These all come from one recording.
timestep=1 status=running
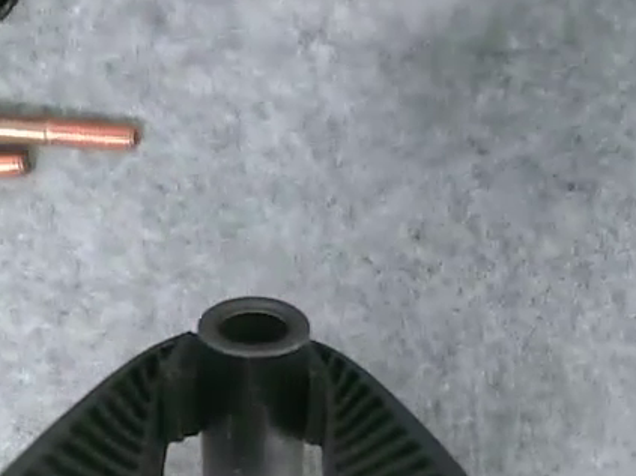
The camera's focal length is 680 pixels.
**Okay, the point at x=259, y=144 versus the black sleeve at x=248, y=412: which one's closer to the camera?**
the black sleeve at x=248, y=412

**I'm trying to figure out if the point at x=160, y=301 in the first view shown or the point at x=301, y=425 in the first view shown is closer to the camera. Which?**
the point at x=301, y=425 in the first view shown

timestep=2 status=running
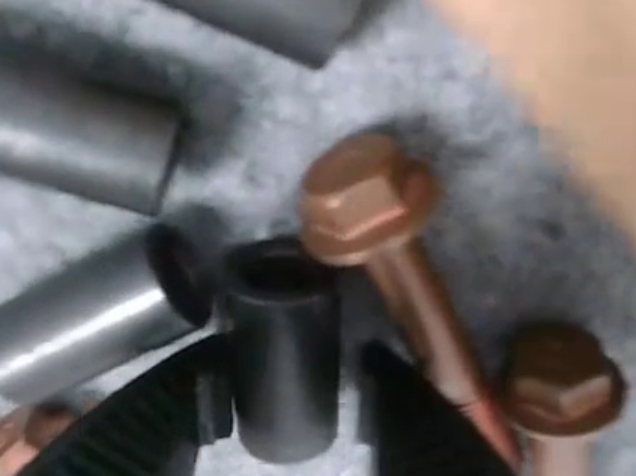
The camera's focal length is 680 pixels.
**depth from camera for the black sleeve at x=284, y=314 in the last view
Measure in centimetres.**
10 centimeters

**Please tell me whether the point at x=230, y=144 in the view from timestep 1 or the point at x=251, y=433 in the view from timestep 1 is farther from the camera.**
the point at x=230, y=144 in the view from timestep 1

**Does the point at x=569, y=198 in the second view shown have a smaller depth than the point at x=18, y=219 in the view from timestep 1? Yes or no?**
yes

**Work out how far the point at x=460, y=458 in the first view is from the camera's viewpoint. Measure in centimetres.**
26 centimeters

